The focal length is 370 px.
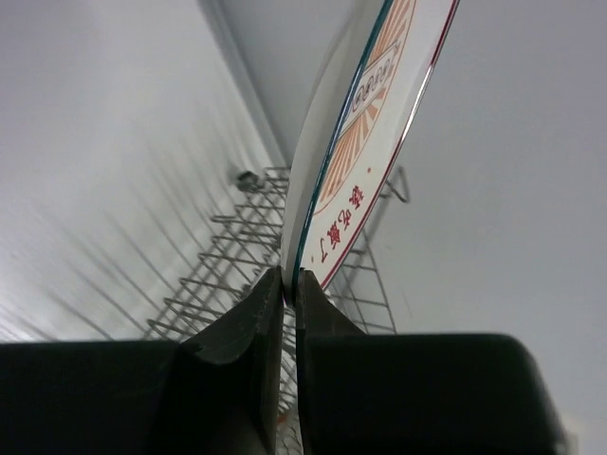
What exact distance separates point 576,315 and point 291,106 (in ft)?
2.168

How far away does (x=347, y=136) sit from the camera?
0.516 feet

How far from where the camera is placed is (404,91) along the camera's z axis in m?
0.185

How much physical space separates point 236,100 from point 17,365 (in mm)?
566

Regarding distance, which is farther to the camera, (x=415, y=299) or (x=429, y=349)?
(x=415, y=299)

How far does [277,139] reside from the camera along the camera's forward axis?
655 mm

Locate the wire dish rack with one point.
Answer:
(223,257)

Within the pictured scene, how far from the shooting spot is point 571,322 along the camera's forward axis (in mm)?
725

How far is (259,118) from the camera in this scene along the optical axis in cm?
60.1

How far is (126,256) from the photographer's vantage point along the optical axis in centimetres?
41.6

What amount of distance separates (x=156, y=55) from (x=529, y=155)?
1.666 feet

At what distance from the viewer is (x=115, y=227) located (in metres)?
0.403

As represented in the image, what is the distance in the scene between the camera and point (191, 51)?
474 millimetres

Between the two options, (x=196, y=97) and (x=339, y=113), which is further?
(x=196, y=97)

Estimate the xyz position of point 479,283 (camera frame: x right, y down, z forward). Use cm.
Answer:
(35.0, 11.4, 75.1)

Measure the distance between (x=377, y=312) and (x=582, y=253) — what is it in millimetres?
498

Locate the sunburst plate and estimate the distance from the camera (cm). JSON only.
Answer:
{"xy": [379, 105], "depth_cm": 17.0}

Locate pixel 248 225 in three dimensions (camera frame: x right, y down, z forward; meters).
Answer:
(-0.093, -0.004, 0.593)

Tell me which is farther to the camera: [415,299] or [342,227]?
[415,299]
